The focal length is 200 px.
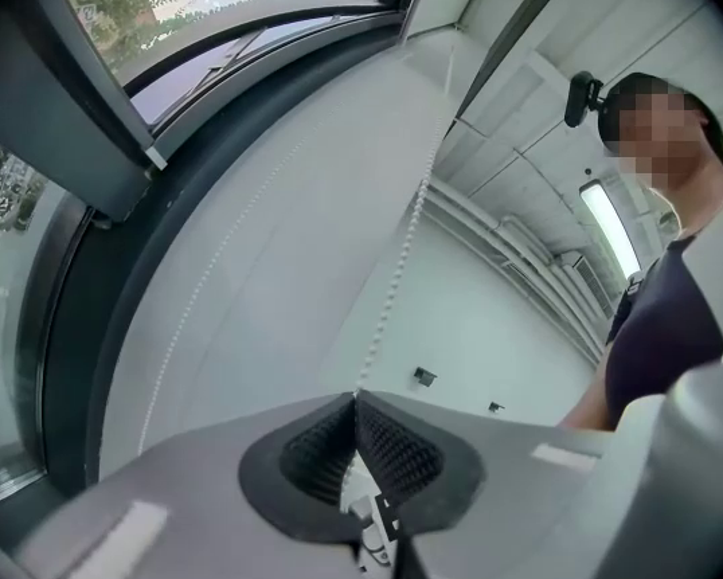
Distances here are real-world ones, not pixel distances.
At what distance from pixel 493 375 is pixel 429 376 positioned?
91.0 cm

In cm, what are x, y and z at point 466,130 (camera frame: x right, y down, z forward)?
(78.1, -117.0, 119.2)

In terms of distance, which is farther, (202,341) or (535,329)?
(535,329)

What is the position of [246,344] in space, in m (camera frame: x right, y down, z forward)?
(-0.121, 0.058, 0.192)

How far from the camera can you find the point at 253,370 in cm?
19.0

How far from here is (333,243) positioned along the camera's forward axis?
226 millimetres

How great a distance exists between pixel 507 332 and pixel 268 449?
2724 mm

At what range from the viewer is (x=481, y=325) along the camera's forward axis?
6.637ft

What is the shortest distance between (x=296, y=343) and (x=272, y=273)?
0.261 feet

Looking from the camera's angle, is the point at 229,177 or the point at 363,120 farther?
the point at 363,120

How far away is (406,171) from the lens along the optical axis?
0.260 metres

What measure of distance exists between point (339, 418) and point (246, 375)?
15.3cm

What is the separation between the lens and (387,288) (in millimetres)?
1830

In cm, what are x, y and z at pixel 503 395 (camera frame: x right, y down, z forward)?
(168.2, 124.2, 196.3)

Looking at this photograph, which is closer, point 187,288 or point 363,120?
point 187,288

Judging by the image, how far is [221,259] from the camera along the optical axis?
7.81 inches

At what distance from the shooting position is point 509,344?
6.802 ft

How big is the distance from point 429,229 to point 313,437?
2.231 m

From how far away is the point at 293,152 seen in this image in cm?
23.4

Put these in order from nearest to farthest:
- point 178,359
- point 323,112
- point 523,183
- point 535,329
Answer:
point 178,359
point 323,112
point 523,183
point 535,329

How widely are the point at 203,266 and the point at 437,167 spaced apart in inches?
82.06

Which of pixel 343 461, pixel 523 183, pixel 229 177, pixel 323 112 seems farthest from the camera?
pixel 523 183

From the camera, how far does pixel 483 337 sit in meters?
2.006
